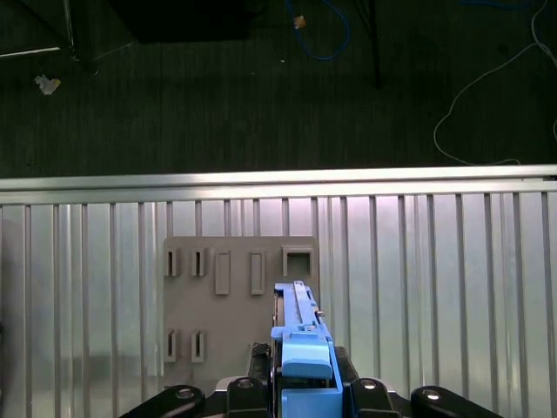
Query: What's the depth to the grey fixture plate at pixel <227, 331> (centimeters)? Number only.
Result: 45
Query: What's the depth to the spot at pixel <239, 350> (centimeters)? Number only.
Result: 45
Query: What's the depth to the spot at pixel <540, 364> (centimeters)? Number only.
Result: 47
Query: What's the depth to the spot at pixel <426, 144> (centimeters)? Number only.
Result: 129
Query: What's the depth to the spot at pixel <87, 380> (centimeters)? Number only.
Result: 47
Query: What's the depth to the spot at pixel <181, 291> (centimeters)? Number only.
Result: 46
